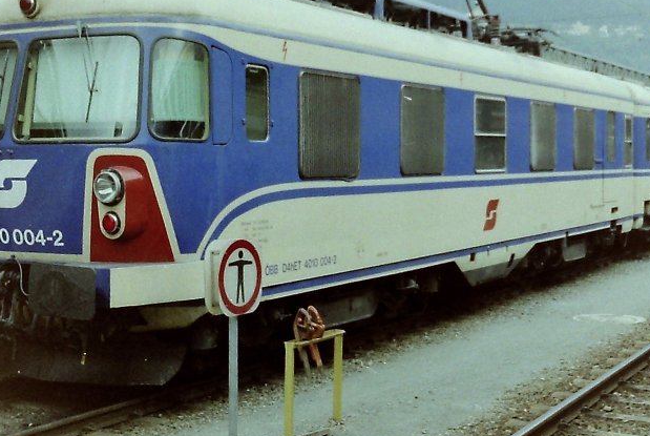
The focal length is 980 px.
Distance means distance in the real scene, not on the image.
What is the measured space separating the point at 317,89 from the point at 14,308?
3063 mm

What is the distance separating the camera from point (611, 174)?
15.9 meters

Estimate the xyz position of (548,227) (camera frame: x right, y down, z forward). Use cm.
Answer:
(307, 13, 1334)

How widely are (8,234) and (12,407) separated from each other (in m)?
1.41

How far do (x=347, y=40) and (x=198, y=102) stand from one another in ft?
7.03

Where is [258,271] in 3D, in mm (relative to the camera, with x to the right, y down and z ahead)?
(-443, 358, 6616)

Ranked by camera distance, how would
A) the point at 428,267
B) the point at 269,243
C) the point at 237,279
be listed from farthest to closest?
the point at 428,267 → the point at 269,243 → the point at 237,279

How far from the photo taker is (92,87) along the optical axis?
7156mm

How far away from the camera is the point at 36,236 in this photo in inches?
284

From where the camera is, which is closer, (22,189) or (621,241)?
(22,189)

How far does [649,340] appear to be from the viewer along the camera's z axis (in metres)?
10.6

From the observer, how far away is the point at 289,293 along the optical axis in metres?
8.06

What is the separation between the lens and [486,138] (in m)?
11.4

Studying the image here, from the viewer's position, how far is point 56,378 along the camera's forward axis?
746cm

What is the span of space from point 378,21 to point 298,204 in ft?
8.12

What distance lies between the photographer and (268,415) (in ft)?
25.4

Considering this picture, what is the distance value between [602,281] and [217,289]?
417 inches

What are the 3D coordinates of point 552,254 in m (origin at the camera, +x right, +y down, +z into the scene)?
(3.37, 0.54, 14.36)

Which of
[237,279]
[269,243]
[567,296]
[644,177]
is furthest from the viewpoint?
[644,177]

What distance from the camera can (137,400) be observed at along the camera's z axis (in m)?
7.78

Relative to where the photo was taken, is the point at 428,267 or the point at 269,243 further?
the point at 428,267

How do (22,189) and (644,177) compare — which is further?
(644,177)

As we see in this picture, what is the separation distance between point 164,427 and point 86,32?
2.97 metres
